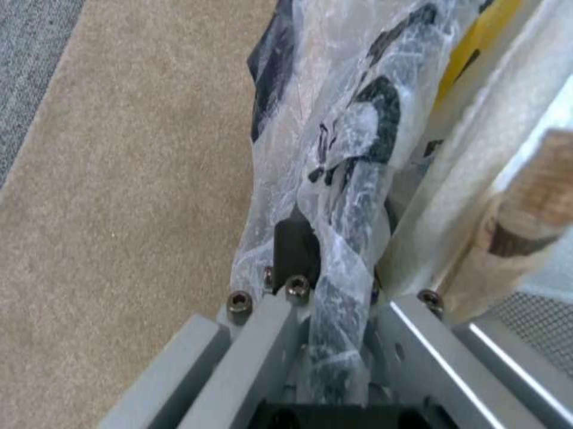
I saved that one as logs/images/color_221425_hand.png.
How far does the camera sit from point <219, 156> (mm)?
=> 386
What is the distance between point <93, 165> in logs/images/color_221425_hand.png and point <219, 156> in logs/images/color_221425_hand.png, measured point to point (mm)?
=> 164
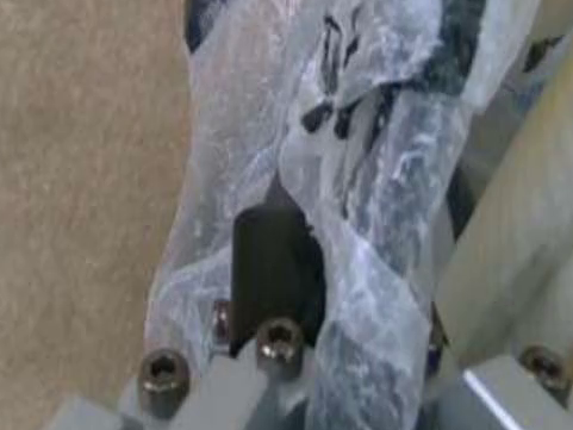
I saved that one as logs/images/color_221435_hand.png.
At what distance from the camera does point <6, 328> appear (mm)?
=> 378
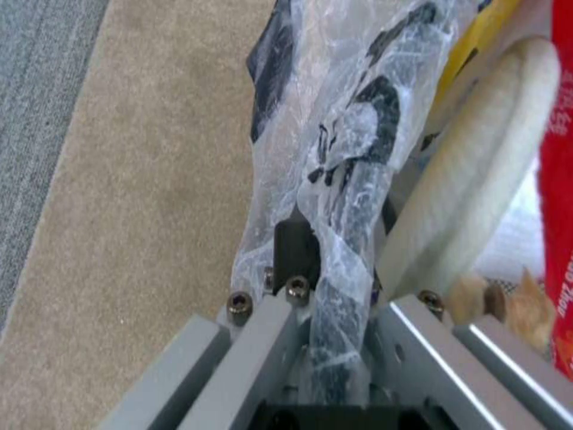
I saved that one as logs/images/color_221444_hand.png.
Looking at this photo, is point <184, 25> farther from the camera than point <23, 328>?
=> yes
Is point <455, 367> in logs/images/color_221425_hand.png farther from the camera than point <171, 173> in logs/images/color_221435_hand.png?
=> no
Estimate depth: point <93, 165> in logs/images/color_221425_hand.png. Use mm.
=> 378
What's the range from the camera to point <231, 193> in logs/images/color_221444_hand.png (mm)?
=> 422
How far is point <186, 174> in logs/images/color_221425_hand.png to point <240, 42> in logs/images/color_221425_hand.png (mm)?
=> 165
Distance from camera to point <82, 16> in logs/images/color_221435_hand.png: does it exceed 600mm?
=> no
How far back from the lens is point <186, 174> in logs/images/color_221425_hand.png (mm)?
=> 380
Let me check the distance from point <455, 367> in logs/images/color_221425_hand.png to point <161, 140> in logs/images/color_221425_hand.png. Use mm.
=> 394
